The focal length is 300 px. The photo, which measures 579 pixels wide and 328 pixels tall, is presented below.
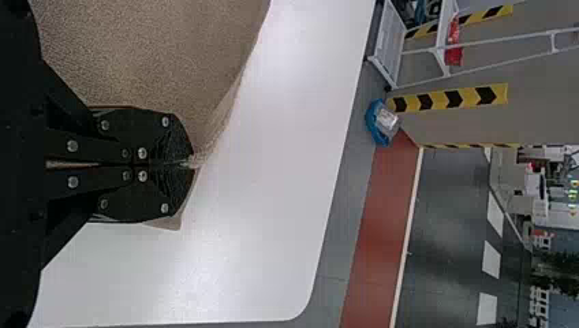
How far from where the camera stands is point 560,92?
1652mm

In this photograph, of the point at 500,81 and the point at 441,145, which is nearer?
the point at 500,81

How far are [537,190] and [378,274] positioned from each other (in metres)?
6.61

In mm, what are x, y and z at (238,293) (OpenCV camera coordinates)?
(-65, 151, 343)

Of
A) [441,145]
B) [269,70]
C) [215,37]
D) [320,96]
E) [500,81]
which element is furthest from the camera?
[441,145]

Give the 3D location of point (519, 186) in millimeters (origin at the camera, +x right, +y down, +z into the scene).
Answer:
(4401, 464, 5729)

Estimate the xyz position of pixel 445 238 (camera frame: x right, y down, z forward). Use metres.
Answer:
(1.909, 0.952, 3.705)

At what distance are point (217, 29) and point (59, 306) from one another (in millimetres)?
290

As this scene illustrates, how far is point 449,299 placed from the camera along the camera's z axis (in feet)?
12.86

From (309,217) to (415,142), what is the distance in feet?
8.70

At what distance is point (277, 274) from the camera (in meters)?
0.39

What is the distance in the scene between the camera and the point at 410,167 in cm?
277.0

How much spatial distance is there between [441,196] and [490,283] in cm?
411.3

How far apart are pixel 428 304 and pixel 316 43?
3.63m

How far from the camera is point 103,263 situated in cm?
24.6

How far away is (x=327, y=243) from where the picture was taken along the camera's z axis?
1.83 metres

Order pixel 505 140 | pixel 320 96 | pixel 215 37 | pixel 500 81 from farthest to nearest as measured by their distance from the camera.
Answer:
pixel 505 140 > pixel 500 81 > pixel 320 96 > pixel 215 37

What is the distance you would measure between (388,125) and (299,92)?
1.84 metres

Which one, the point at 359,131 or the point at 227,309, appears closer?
the point at 227,309

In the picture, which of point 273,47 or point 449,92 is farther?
point 449,92

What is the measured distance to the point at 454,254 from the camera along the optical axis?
4015 mm

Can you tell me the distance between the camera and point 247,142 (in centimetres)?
35.5

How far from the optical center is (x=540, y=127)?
2027 mm
